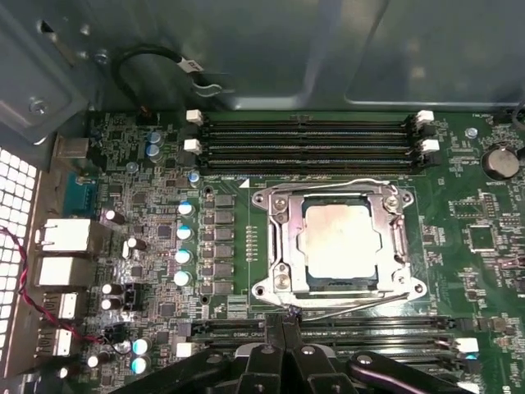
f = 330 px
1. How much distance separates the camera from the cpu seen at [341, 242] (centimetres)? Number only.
19.4
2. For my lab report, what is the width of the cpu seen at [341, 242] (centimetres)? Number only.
5.0
